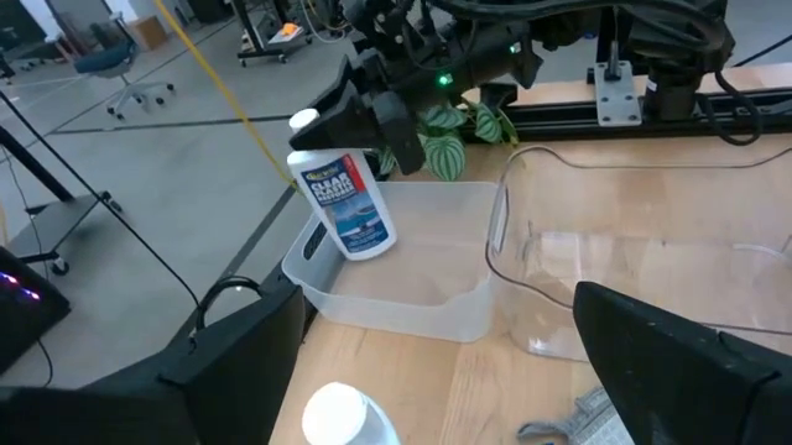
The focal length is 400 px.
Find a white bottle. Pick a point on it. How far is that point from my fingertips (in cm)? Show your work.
Where the fingertips would meet: at (436, 296), depth ≈ 11.0 cm
White bottle: at (350, 203), depth ≈ 40.5 cm
Ahead = object depth - fingertip depth = 40.5 - 11.0 = 29.5 cm
Right of the fingertips ≈ -5.9 cm
Down from the fingertips ≈ -4.2 cm
Straight-line distance = sqrt(ahead^2 + right^2 + down^2) = sqrt(29.5^2 + (-5.9)^2 + (-4.2)^2) = 30.4 cm
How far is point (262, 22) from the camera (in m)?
3.958
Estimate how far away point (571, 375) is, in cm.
32.1
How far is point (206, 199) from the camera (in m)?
2.378
